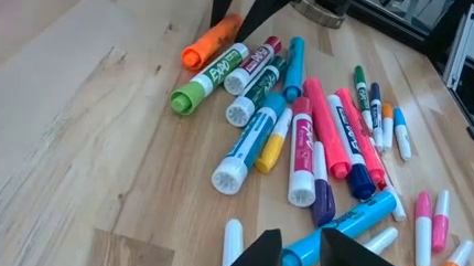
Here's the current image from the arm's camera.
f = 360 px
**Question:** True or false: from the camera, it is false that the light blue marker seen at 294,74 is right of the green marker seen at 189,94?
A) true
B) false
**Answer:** B)

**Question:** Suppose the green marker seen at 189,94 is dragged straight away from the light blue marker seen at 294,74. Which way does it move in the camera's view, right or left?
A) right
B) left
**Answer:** B)

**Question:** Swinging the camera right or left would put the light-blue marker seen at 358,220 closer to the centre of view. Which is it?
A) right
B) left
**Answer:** A)

